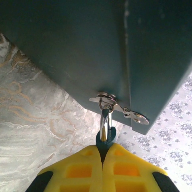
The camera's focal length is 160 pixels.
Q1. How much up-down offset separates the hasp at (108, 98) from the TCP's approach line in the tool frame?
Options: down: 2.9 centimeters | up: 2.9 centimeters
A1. up: 2.9 centimeters

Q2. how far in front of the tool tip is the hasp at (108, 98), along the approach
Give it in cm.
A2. 1.6 centimeters

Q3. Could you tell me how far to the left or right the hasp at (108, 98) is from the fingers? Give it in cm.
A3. Right: 0.4 centimeters

